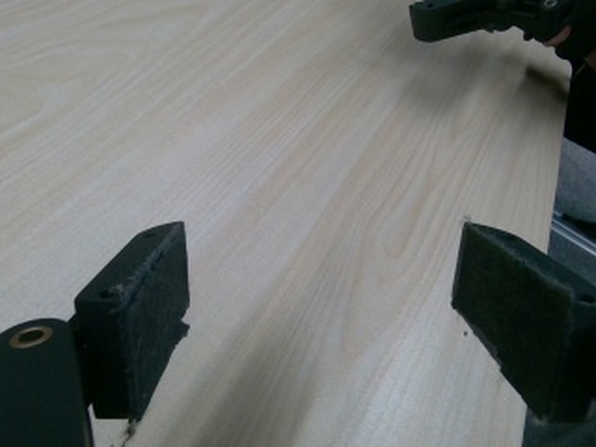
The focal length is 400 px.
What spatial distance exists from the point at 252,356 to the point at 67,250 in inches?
2.91

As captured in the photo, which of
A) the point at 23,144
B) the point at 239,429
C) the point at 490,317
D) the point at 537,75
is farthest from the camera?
the point at 537,75

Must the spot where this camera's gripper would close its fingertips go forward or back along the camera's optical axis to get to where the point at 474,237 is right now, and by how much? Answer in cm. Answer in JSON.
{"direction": "back", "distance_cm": 1.9}

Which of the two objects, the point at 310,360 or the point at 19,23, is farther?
the point at 19,23

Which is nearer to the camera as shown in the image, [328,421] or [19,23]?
[328,421]

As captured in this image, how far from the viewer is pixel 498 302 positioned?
0.086 metres

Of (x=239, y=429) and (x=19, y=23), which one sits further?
(x=19, y=23)

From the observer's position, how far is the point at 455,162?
228mm

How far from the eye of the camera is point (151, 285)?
76 millimetres

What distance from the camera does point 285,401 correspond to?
0.130 m

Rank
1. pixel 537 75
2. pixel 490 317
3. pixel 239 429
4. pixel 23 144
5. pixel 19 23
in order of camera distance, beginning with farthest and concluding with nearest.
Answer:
pixel 537 75
pixel 19 23
pixel 23 144
pixel 239 429
pixel 490 317

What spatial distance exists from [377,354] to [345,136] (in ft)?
0.376

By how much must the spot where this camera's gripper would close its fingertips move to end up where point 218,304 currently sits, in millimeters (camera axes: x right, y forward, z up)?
(-35, 29, -22)

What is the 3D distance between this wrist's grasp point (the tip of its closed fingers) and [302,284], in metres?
0.047

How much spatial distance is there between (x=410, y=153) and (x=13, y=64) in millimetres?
198

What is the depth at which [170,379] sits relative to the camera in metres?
0.124

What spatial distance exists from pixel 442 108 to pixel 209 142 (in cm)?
15.4

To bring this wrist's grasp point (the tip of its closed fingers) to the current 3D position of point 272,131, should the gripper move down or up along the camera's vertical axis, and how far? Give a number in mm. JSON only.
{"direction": "up", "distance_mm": 52}

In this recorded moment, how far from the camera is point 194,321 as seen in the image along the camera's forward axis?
136mm

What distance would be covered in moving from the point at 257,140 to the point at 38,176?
0.094m

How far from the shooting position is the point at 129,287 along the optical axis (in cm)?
6.8

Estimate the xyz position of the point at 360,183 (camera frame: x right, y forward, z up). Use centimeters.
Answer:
(3.0, 19.7, 1.9)

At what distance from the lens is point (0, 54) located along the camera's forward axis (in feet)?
0.586

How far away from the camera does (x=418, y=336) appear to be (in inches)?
6.22

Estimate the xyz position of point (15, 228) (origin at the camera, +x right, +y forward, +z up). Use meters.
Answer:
(-0.098, 0.136, -0.002)

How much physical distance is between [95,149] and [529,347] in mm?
164

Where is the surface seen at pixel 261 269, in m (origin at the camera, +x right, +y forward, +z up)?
(-0.014, 0.155, -0.018)
